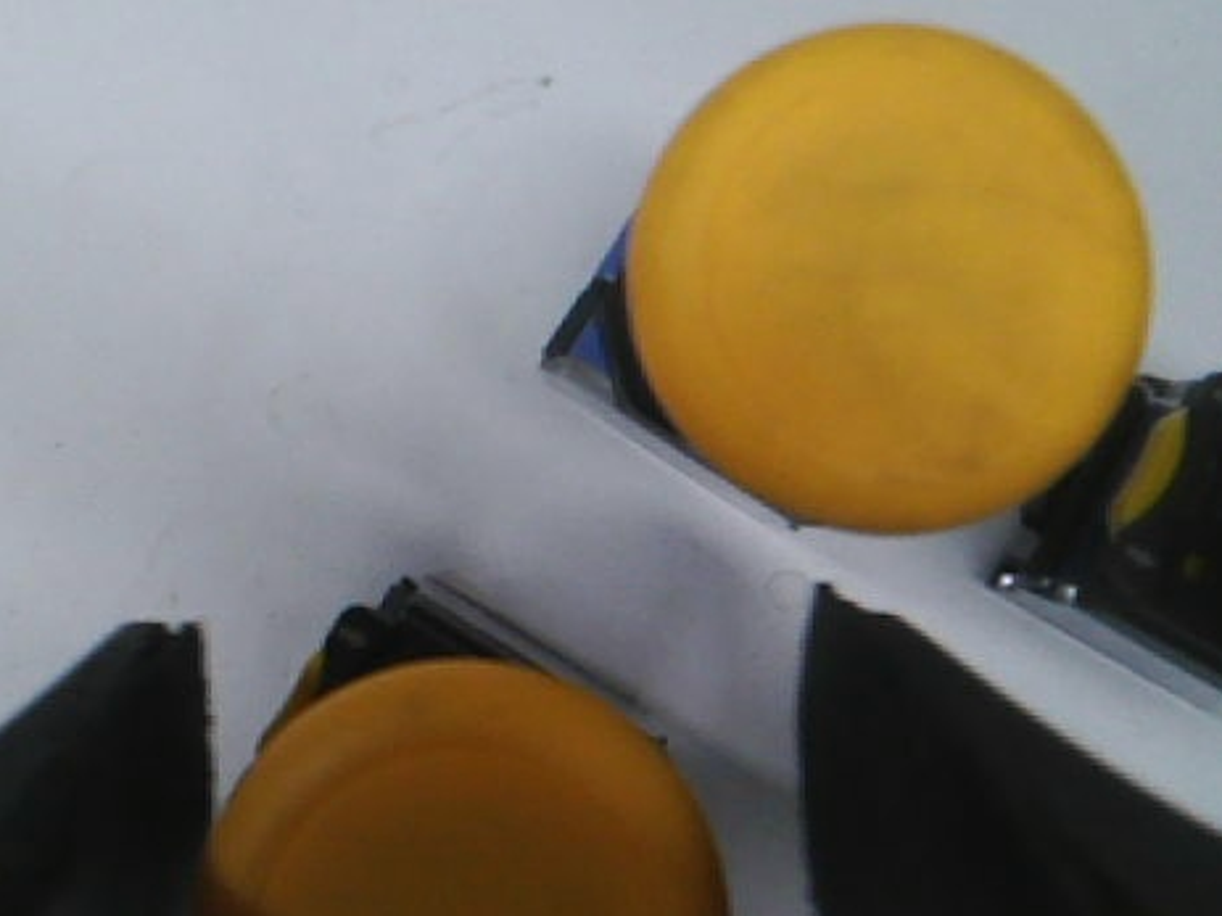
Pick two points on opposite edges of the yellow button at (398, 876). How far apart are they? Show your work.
Real span ≈ 3.7 cm
Endpoints: (207, 876), (721, 876)
Span in pixels = 721 - 207 = 514 px
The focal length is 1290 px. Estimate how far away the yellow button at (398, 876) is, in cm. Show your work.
Distance from the camera = focal length × real span / span in pixels = 1290 × 3.7 / 514 = 9.3 cm
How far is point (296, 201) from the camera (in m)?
0.171
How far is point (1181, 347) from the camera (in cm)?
17.1
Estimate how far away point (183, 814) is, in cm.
11.2
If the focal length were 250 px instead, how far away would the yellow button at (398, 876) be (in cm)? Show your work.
Distance from the camera = focal length × real span / span in pixels = 250 × 3.7 / 514 = 1.8 cm
